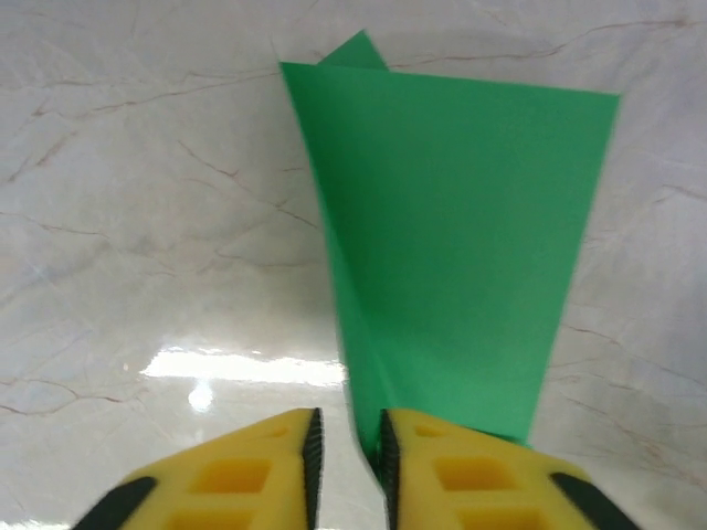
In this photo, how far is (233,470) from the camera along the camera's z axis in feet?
0.229

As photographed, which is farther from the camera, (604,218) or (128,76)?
(604,218)

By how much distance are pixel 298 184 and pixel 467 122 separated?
0.050 m

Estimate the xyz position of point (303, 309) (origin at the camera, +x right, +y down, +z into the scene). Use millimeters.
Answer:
(-13, 13, 128)

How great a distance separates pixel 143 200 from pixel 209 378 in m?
0.055

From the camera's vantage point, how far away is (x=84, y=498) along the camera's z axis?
13.6 centimetres

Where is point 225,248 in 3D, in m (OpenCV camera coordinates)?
(-0.034, -0.005, 0.122)

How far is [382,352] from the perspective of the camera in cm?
13.2

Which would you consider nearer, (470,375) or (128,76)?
(128,76)

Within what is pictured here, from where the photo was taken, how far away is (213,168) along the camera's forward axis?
11.6 cm

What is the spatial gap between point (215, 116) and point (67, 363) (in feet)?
0.273

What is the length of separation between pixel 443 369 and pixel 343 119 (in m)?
0.081

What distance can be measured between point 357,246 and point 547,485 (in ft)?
0.257

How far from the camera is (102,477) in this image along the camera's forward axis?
0.135 meters

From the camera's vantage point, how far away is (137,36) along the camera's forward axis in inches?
4.21

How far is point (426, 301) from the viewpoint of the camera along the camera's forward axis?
130mm

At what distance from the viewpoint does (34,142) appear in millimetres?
110

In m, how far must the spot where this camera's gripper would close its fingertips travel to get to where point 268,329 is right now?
0.046

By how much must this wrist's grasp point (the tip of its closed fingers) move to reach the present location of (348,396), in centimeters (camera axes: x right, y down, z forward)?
(0.0, 0.6, 4.4)

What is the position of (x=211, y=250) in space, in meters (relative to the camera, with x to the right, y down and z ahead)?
(-0.038, -0.005, 0.121)

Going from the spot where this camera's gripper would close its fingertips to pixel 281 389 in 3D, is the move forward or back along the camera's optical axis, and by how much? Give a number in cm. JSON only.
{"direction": "forward", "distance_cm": 4.1}

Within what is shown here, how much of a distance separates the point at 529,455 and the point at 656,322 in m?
0.105

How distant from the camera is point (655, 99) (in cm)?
12.4

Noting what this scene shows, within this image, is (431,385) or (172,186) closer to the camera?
(172,186)

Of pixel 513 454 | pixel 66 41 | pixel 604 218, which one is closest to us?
pixel 513 454

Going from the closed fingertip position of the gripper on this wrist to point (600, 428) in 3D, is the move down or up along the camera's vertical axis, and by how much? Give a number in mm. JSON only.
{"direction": "down", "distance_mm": 22}

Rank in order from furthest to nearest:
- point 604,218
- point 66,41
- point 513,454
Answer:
point 604,218
point 66,41
point 513,454
